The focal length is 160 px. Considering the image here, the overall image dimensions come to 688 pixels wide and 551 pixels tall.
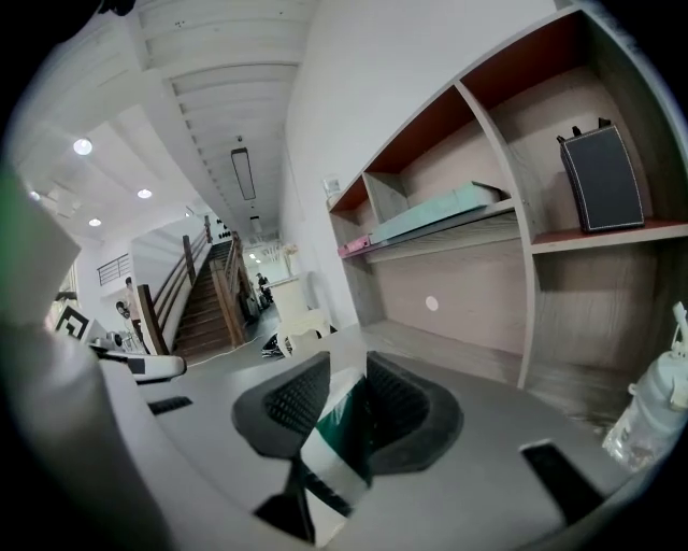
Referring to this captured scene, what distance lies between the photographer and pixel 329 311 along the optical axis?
173.9cm

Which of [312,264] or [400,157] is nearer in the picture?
[400,157]

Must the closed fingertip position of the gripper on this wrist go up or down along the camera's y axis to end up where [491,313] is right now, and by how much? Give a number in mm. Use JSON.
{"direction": "down", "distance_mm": 47}

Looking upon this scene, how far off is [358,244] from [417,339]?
14.64 inches

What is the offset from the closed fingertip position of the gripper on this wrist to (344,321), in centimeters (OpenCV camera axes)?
(-1.9, 36.1, 125.3)

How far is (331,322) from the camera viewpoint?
1.805 metres

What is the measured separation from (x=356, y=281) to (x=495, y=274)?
0.523m

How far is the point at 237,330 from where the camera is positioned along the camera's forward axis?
2.057 metres

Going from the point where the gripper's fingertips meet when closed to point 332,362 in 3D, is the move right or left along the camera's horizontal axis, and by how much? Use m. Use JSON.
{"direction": "left", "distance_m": 0.044}

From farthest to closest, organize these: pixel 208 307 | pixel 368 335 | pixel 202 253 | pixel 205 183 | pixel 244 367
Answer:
pixel 202 253, pixel 208 307, pixel 205 183, pixel 244 367, pixel 368 335

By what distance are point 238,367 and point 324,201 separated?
1.874m

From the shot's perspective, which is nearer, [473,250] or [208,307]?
[473,250]

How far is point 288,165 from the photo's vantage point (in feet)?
5.602

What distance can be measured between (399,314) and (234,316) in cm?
239.6

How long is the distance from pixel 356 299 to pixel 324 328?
56.8 centimetres

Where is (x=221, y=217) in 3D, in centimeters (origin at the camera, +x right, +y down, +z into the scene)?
(-266.9, -117.1, 285.0)

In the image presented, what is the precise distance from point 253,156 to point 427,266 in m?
2.741

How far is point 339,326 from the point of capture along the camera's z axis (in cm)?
157.4

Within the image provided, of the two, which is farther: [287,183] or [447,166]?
[287,183]

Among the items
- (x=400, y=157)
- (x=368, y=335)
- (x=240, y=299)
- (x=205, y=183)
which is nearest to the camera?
(x=400, y=157)

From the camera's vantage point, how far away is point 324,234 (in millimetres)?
1221

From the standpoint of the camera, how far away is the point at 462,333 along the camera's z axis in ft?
1.310

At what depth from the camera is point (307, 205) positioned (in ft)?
4.611

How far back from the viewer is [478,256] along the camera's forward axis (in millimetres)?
319

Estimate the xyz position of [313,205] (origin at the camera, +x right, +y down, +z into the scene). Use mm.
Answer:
(-284, -565, 1276)

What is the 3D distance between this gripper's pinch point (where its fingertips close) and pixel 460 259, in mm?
401

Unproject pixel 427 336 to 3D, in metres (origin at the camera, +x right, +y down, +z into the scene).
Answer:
(0.271, 0.215, 0.500)
